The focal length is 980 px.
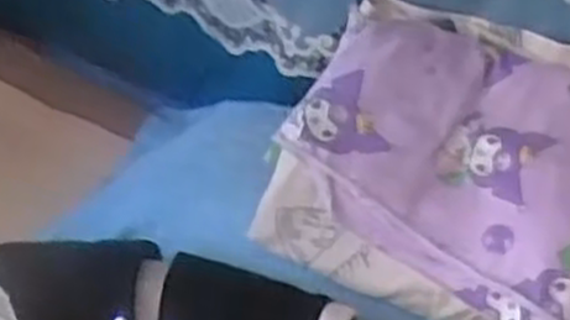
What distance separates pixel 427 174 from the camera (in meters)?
0.76

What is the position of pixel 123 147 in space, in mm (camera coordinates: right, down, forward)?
(-171, -13, 1057)

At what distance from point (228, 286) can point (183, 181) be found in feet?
0.49

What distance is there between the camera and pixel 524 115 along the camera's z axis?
0.75 metres

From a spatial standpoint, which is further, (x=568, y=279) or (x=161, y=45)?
(x=161, y=45)

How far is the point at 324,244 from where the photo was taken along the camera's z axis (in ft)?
2.61

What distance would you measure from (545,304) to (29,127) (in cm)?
64.2

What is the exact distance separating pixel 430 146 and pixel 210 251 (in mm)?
205

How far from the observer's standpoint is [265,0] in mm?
900

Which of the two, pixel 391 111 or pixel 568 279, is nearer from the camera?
pixel 568 279

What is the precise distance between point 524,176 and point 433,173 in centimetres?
7.2

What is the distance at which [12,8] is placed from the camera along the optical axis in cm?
110.1

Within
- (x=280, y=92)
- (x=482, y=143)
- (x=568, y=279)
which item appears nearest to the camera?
(x=568, y=279)

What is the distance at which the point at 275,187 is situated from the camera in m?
0.80

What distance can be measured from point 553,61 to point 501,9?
6.0cm

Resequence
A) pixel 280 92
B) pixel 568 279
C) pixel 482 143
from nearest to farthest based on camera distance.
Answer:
pixel 568 279, pixel 482 143, pixel 280 92

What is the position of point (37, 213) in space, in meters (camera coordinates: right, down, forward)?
(-0.233, 0.051, 0.950)

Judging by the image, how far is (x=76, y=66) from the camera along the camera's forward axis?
1.10 m

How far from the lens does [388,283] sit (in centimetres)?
76.2

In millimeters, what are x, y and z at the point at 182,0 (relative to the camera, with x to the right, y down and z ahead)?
(-99, -155, 963)

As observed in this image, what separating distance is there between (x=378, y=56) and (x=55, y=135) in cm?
44.8

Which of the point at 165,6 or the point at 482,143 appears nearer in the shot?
the point at 482,143

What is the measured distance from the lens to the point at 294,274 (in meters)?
0.80
